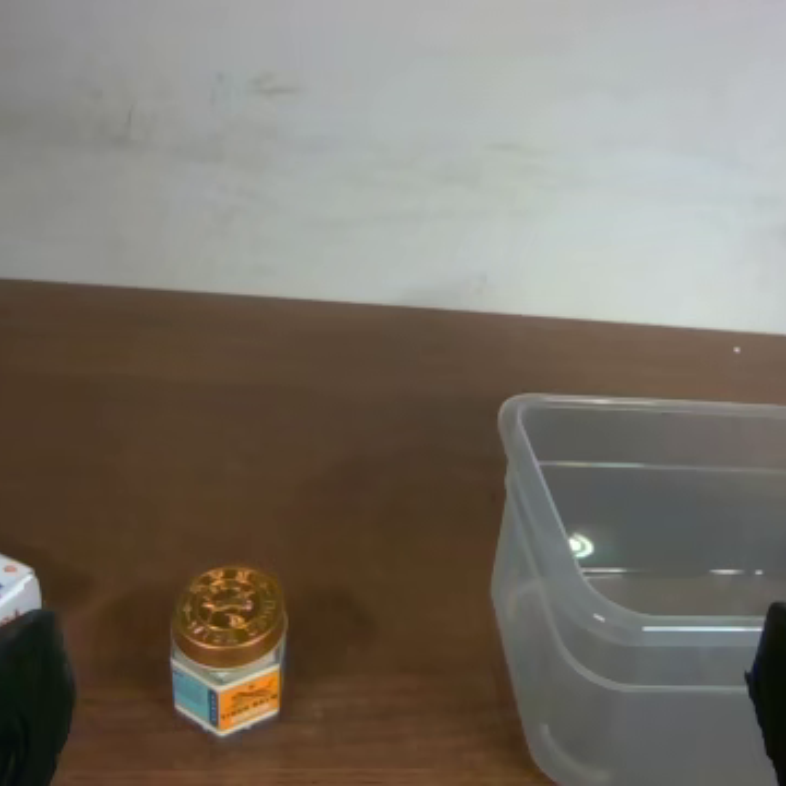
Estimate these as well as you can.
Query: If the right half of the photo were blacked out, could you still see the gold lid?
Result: yes
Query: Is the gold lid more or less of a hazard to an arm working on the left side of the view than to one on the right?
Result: more
